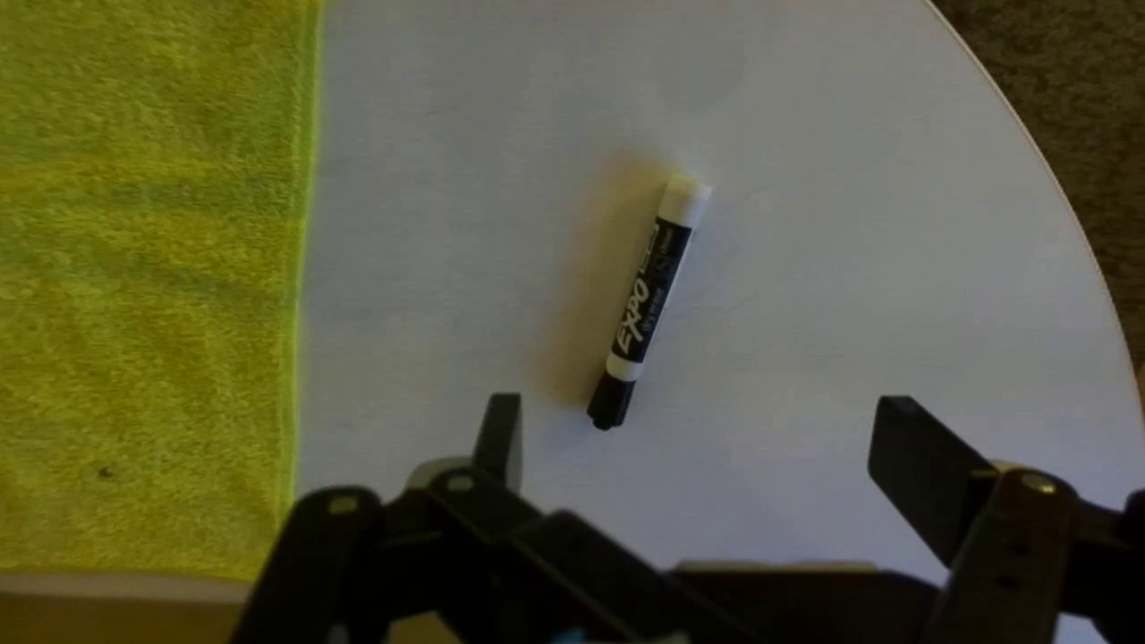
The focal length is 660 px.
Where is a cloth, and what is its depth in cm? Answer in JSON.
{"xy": [143, 296], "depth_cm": 27.2}
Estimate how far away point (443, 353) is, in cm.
30.3
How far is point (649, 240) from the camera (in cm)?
29.0
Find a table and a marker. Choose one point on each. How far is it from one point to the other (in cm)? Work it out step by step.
Table: at (831, 224), depth ≈ 30.7 cm
Marker: at (648, 285), depth ≈ 29.3 cm
Offset across the image ≈ 9.2 cm
Depth offset = 30.7 - 29.3 = 1.4 cm
Total distance = √(offset across the image² + depth offset²) = √(9.2² + 1.4²) = 9.3 cm
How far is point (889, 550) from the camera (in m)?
0.396
